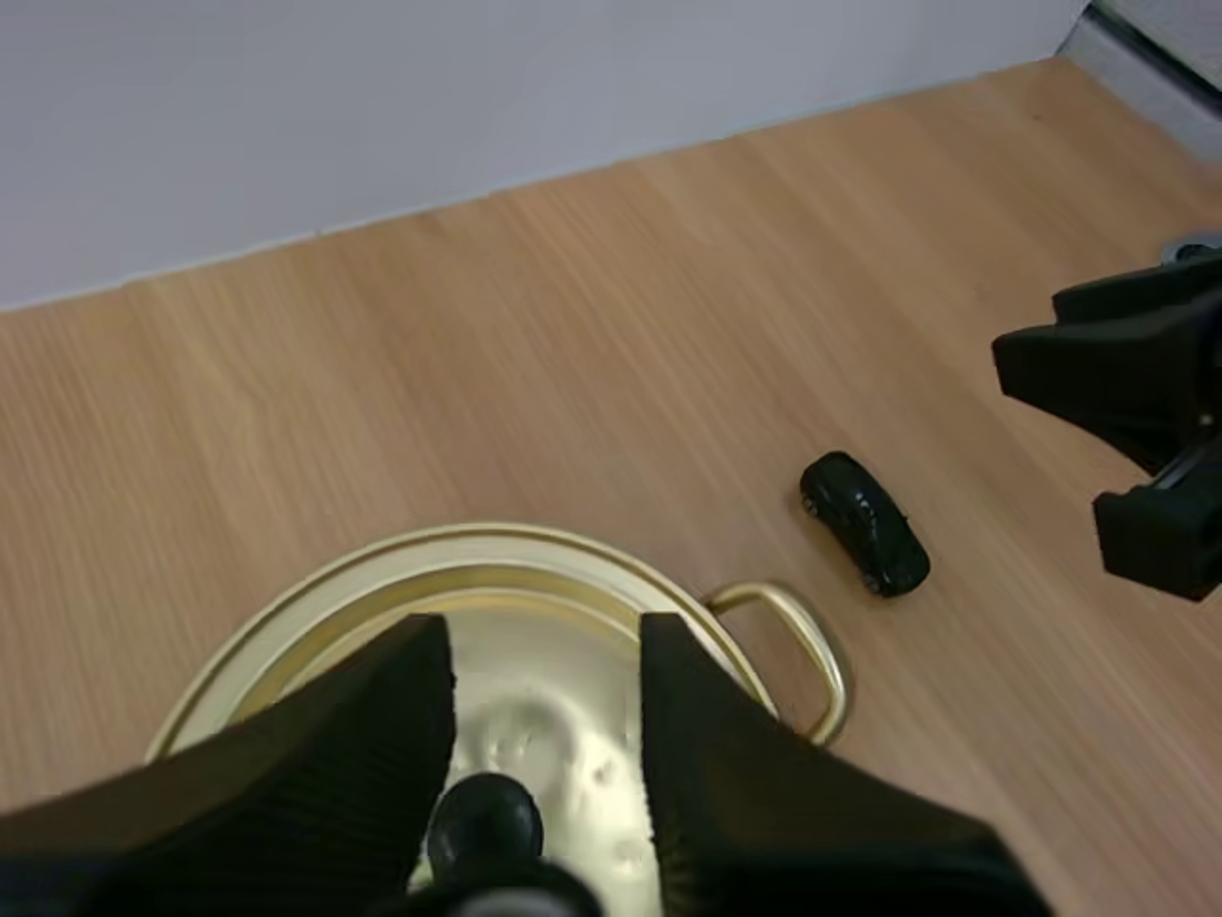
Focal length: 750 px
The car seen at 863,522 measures 3.0 cm across.
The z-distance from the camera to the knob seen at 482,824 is 17.1 cm.
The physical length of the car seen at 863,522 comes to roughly 6.7 cm.
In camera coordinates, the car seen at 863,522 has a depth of 31.7 cm.
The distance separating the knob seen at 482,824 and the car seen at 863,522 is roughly 20.7 cm.
